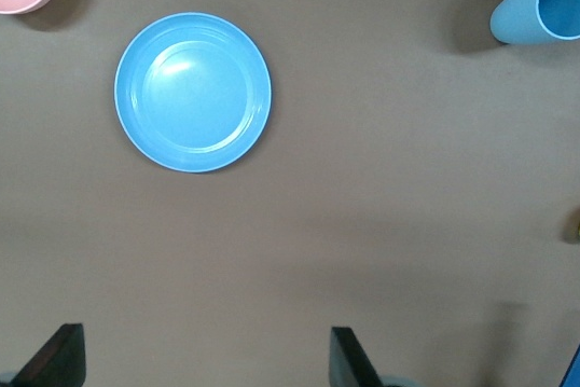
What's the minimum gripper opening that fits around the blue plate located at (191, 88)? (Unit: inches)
7.8
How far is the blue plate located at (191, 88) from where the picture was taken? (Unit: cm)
54.2
